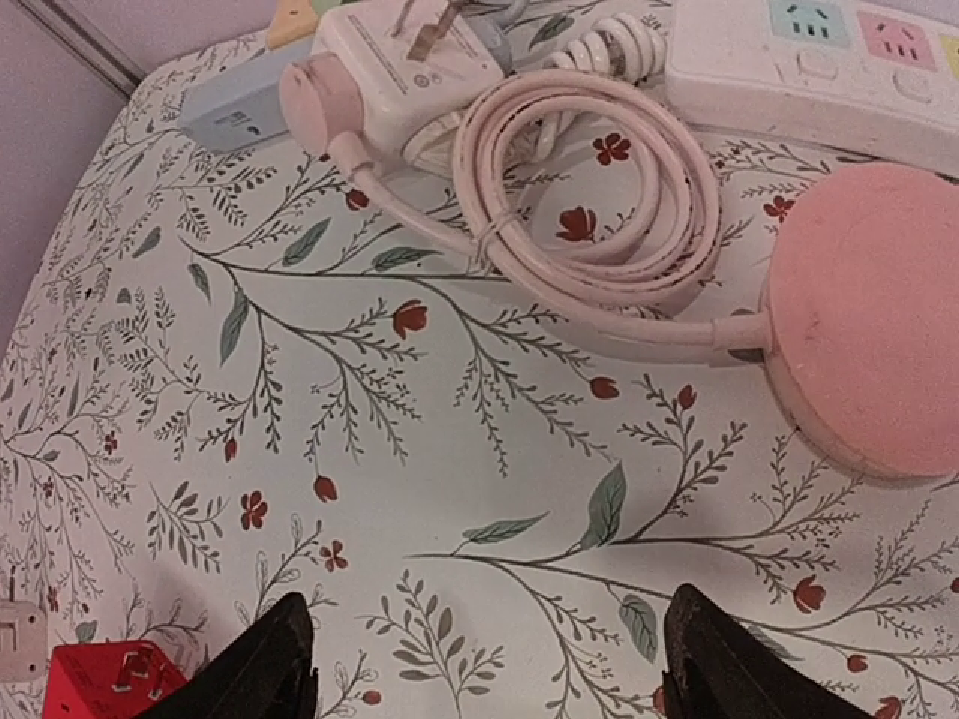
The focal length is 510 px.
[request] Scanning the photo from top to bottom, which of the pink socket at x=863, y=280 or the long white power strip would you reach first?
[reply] the long white power strip
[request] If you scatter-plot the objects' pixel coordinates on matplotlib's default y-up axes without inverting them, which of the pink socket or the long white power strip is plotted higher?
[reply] the pink socket
